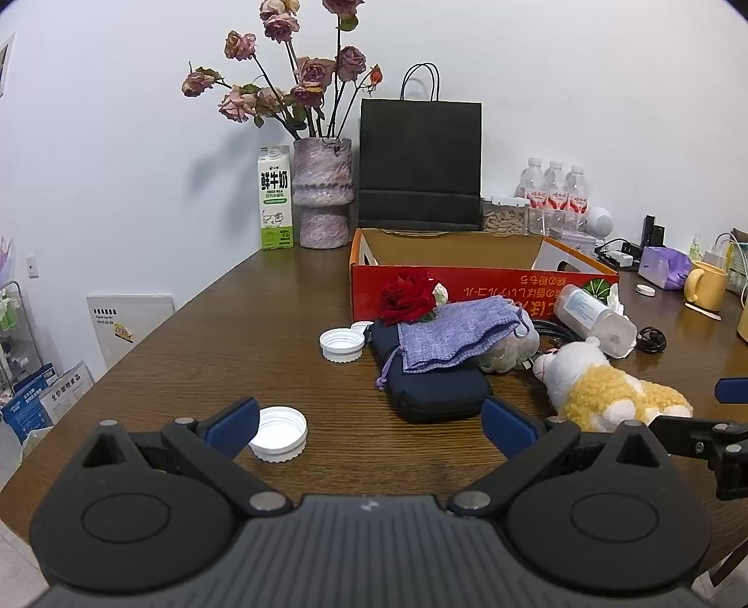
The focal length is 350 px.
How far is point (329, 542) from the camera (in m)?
0.048
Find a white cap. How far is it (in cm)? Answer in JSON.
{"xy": [278, 432], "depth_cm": 20.5}
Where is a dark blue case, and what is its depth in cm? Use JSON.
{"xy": [430, 379], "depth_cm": 24.2}
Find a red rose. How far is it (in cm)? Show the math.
Pixel: (406, 297)
Edge pixels: (378, 298), (434, 297)
Size in pixels = sqrt((434 - 378)^2 + (298 - 297)^2) = 56 px
Actual size ≈ 5.0 cm
Depth = focal length * actual size / size in pixels = 350 * 5.0 / 56 = 31.2 cm
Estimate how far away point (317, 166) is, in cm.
66.0
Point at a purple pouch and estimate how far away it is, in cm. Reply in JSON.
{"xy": [453, 335], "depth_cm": 25.5}
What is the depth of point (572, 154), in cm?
71.4
